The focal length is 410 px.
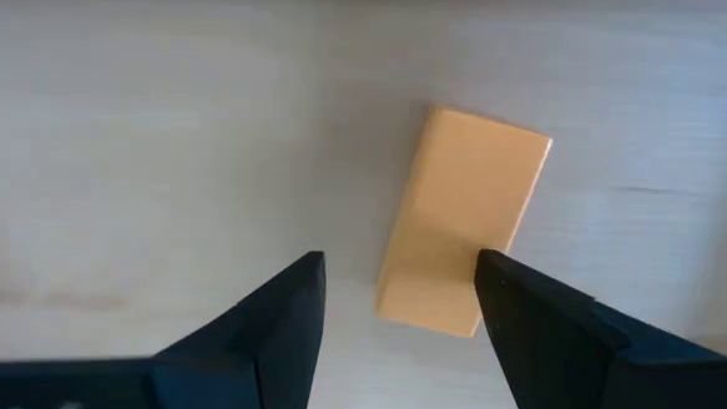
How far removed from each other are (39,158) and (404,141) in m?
0.104

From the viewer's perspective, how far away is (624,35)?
8.9 centimetres

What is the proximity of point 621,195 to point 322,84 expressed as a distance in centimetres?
8.2

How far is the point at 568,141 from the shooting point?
0.100 meters

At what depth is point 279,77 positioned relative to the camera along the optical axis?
0.100 metres

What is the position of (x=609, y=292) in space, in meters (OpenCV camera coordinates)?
(0.071, 0.025, 0.115)

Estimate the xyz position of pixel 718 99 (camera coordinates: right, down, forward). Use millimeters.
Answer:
(84, -25, 93)

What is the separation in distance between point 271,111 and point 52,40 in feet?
0.189

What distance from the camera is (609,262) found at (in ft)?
0.365

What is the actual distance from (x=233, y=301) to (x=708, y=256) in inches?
5.42

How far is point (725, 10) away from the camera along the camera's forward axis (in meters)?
0.086

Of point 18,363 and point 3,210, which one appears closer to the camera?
point 18,363

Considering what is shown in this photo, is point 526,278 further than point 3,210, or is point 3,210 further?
point 3,210

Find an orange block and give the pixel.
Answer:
[463,238]

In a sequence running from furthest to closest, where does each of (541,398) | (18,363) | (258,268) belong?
(258,268) → (541,398) → (18,363)

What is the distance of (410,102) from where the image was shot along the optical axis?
99 mm

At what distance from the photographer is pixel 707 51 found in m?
0.089

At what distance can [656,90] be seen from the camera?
0.093 meters
